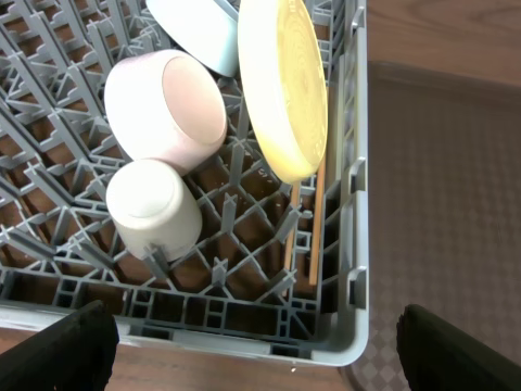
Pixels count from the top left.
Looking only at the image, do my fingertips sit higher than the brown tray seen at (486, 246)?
No.
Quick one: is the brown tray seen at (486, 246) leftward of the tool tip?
No.
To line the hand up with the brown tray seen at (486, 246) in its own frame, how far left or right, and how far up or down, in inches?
10.2 in to the right, then 6.0 in down.
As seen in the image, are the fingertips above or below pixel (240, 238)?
Below.
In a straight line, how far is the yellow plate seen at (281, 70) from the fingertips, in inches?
8.2 in.
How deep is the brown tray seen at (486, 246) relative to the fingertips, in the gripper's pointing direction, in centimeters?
26.0 cm.
